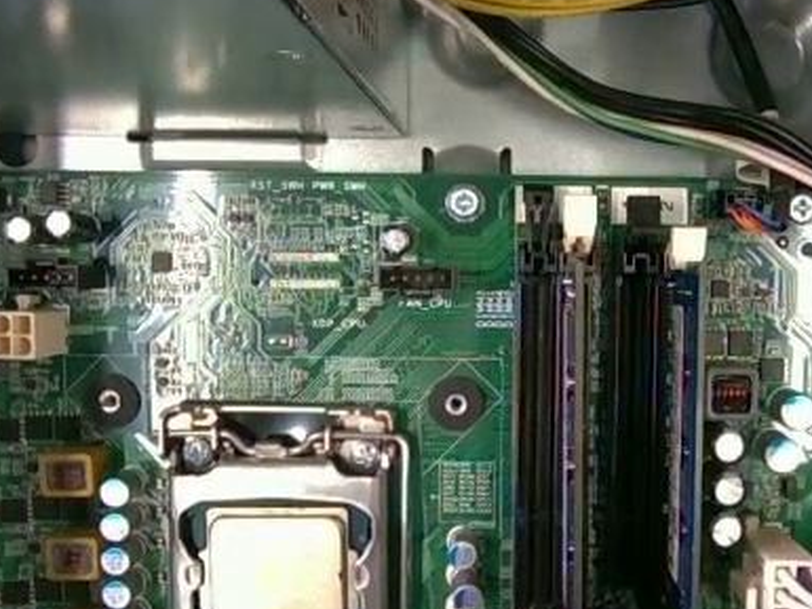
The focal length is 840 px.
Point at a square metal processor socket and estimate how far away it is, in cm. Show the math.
Position in the image: (275, 561)
Opposite edges: (205, 582), (346, 582)
Size in the image = 346 - 205 = 141 px
Actual size ≈ 3.0 cm
Depth = focal length · actual size / size in the image = 840 · 3.0 / 141 = 17.9 cm
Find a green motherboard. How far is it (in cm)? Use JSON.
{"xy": [41, 315], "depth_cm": 17.0}
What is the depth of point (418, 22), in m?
0.187
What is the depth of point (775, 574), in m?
0.162
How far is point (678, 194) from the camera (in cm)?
17.3
